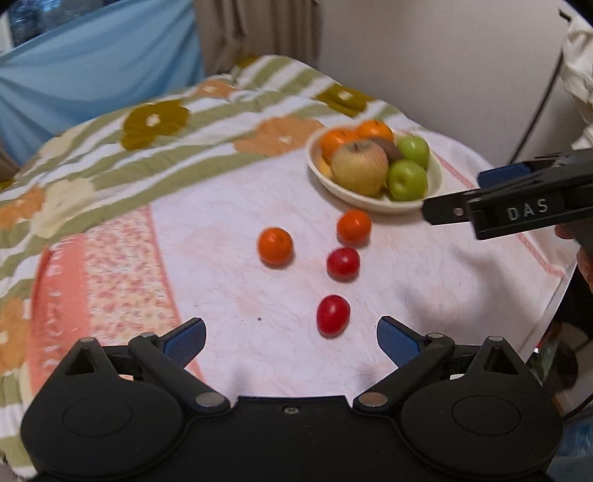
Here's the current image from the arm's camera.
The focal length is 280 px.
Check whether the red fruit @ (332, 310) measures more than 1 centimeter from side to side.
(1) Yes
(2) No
(1)

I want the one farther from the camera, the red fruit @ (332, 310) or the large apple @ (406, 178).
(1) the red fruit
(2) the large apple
(2)

